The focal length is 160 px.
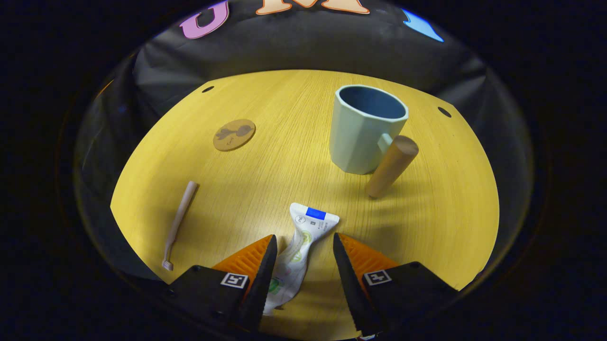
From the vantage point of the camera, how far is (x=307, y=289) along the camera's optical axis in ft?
0.41

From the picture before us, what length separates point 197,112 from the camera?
327 mm

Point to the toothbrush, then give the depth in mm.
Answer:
[179,218], 166 mm

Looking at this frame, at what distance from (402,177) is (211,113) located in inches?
17.26

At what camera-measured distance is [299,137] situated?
240 millimetres

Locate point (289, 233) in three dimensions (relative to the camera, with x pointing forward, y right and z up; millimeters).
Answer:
(163, -17, -78)

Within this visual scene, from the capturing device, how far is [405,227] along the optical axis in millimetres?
155

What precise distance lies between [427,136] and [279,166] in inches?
12.50

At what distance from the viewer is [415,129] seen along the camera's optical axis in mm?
254

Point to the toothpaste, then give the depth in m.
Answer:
(303,237), 0.139 m

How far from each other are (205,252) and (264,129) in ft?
0.81

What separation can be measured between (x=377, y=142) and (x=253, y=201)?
0.540ft

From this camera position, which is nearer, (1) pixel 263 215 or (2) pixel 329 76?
(1) pixel 263 215

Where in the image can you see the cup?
[365, 128]

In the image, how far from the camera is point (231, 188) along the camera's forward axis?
0.653ft

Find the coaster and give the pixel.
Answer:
[234, 135]

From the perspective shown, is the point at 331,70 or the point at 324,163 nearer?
the point at 324,163

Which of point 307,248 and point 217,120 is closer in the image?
point 307,248

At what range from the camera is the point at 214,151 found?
23.9 cm

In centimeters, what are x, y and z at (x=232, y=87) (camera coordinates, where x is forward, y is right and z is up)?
(38.3, -23.5, 32.4)

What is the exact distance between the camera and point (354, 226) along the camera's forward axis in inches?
6.44
